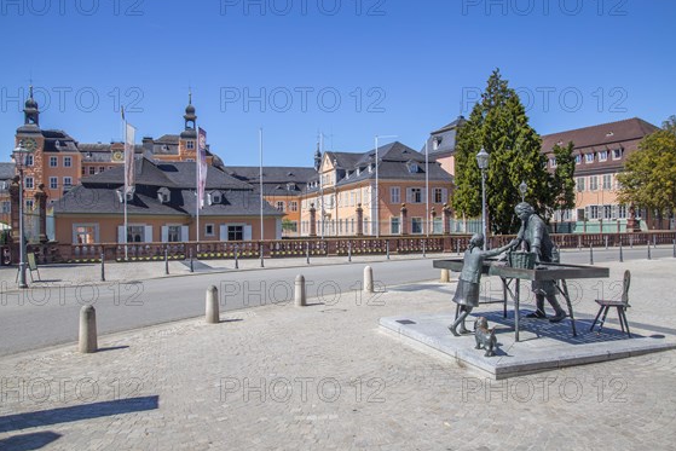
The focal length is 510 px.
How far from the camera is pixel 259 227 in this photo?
45.2 meters

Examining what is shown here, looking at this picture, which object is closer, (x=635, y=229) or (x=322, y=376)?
(x=322, y=376)

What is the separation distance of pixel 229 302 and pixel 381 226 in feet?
142

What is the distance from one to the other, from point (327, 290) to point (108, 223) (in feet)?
100

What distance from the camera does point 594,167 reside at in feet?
206

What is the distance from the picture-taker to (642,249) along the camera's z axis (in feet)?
121

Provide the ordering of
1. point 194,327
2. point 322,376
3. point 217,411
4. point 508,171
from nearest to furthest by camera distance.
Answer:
point 217,411 → point 322,376 → point 194,327 → point 508,171

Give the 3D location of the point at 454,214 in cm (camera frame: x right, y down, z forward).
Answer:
(1368, -128, 5993)

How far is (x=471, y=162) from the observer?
40062 millimetres

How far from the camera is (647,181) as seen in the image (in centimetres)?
4944

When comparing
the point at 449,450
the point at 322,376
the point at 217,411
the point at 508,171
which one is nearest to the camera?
the point at 449,450

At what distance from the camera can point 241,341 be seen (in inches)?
353

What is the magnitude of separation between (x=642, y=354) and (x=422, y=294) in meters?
7.13

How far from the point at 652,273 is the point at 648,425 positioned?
17.3 meters

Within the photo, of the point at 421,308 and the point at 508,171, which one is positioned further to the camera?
the point at 508,171

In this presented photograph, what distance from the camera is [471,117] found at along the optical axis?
146ft

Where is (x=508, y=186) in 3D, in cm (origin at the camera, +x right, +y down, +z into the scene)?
(1283, -291, 3826)

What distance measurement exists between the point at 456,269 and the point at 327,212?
202 feet

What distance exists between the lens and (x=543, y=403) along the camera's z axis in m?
5.79

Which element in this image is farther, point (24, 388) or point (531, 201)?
point (531, 201)

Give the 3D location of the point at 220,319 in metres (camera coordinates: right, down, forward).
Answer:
(-2.57, 2.07, 11.13)

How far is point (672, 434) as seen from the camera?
16.5 feet

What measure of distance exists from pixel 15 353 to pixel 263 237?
35615 millimetres
